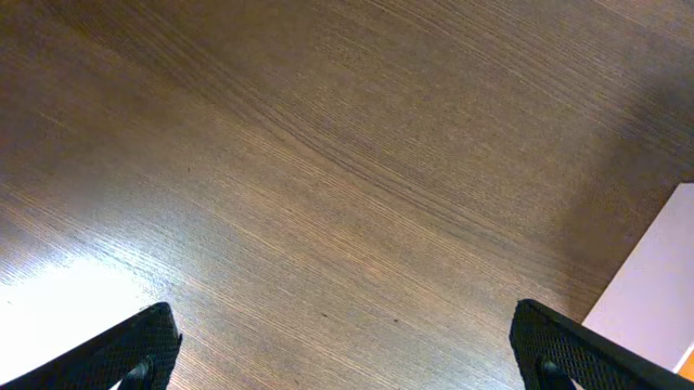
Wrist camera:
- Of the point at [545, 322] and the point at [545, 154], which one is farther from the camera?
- The point at [545, 154].
